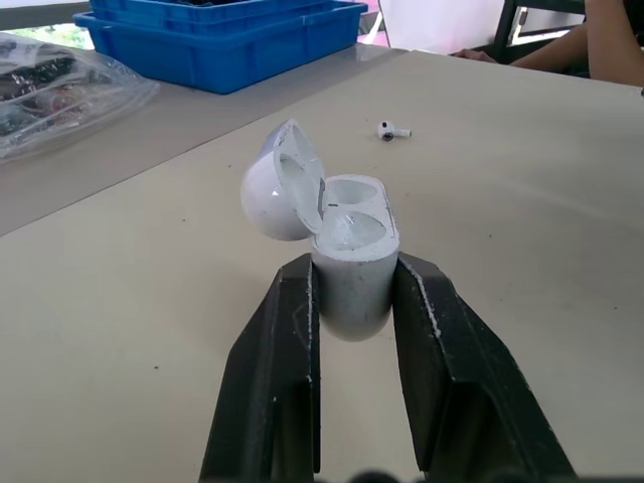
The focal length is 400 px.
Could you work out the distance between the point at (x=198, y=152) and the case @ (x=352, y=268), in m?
0.263 m
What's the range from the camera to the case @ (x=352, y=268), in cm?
8.1 cm
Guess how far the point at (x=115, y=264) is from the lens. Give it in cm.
20.1 cm
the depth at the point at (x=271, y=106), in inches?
15.9 in
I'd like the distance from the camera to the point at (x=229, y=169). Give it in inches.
11.4 in
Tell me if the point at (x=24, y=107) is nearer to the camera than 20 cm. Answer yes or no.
no
